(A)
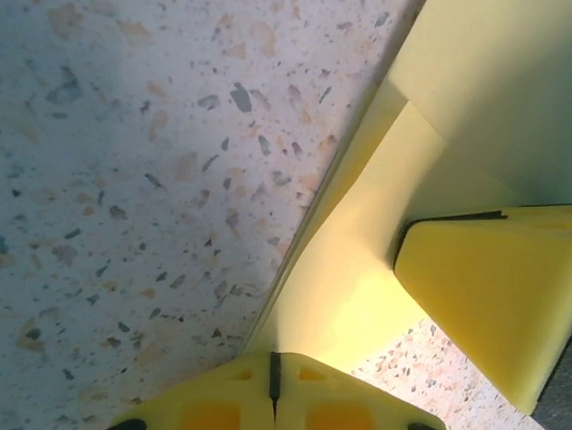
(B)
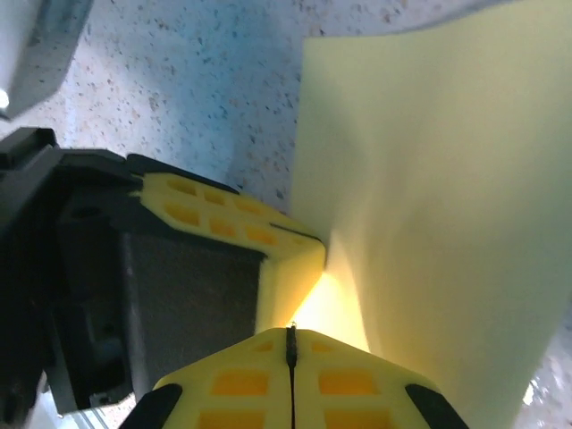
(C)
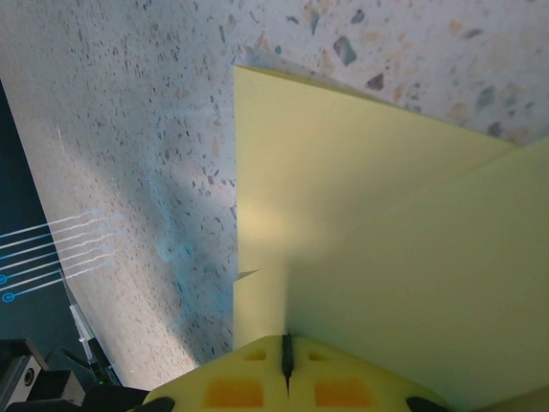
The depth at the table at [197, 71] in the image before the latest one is 143 mm.
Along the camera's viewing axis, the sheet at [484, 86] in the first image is 102 mm out.
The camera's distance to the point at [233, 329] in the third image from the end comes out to 85 mm.
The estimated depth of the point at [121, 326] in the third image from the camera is 313 mm.
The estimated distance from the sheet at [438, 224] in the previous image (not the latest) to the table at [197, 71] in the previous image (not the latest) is 110 mm.
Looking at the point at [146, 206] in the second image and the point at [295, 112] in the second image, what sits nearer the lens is the point at [146, 206] in the second image.
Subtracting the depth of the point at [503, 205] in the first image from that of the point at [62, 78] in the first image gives -66 mm.
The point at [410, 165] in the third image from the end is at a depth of 97 mm.
